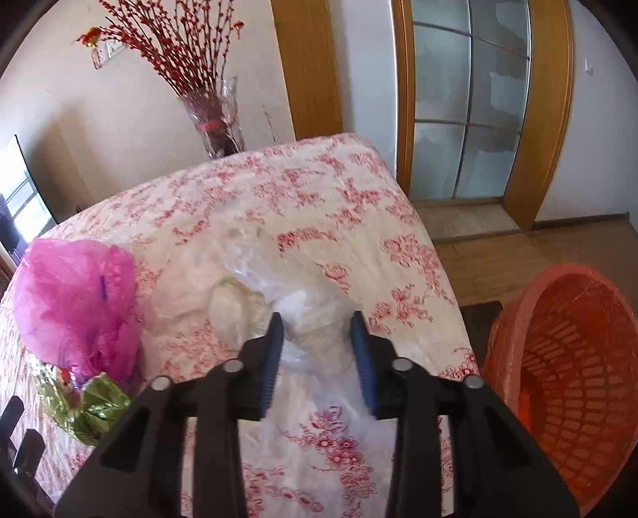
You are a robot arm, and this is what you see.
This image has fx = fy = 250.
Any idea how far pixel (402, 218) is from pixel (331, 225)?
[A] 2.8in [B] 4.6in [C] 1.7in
A
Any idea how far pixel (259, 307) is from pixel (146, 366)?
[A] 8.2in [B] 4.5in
B
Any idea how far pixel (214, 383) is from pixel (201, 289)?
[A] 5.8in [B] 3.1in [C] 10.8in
A
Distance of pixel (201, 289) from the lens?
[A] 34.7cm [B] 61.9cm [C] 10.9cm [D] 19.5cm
D
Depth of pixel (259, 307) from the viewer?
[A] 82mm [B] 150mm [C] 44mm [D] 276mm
B
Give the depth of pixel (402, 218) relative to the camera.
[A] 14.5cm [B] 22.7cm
B
